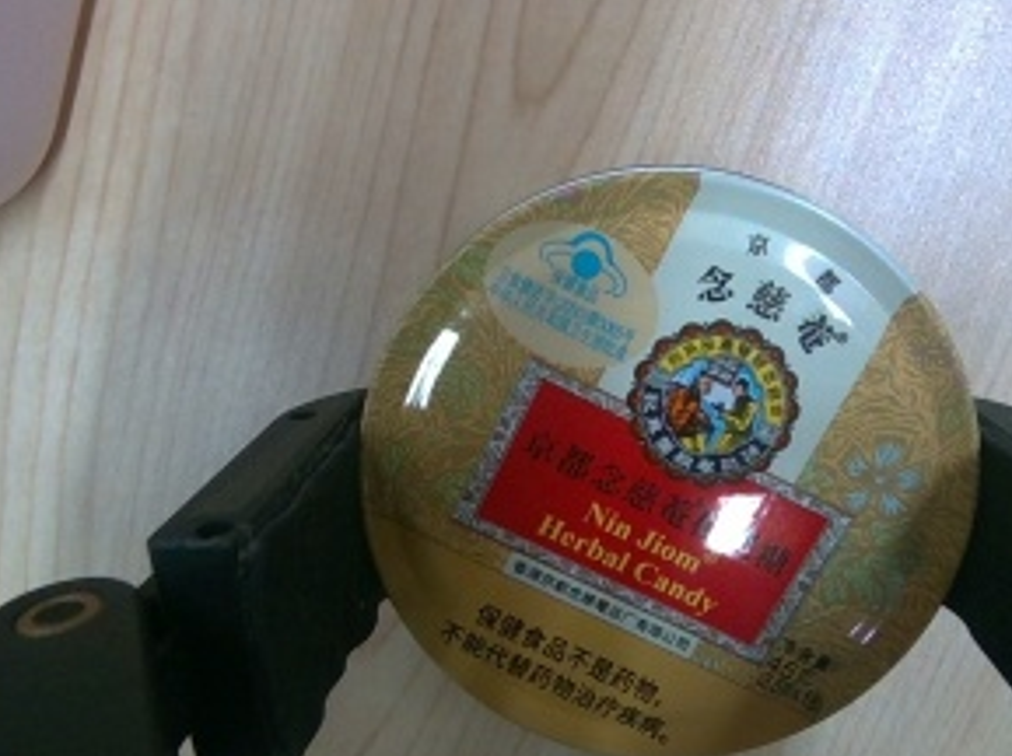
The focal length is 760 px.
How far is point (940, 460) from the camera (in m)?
0.082
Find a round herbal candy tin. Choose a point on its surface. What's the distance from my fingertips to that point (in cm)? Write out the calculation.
Where the fingertips would meet: at (649, 467), depth ≈ 11.4 cm
Round herbal candy tin: at (670, 421), depth ≈ 8.1 cm
Ahead = object depth - fingertip depth = 8.1 - 11.4 = -3.3 cm
Right of the fingertips ≈ 0.0 cm
Down from the fingertips ≈ -0.7 cm
Total distance = √(ahead² + right² + down²) = √((-3.3)² + 0.0² + (-0.7)²) = 3.4 cm
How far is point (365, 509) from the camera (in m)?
0.088
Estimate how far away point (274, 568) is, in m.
0.068
